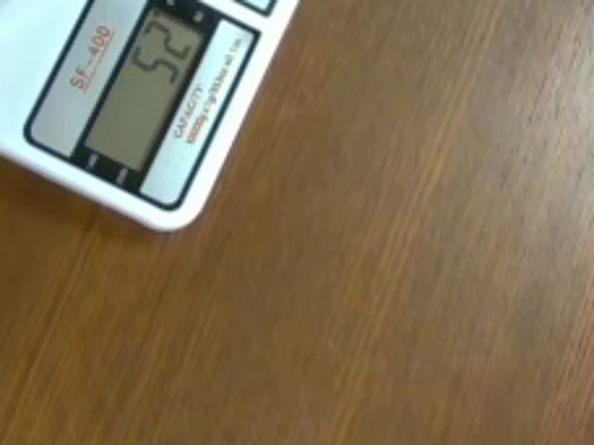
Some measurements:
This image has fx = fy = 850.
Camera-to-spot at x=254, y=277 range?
28.8 cm.
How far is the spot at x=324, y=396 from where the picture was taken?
28.8 cm.
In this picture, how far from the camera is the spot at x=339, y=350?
29.1 cm.
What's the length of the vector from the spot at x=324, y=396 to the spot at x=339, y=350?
1.6 cm.
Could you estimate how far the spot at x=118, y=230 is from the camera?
28.1 cm.
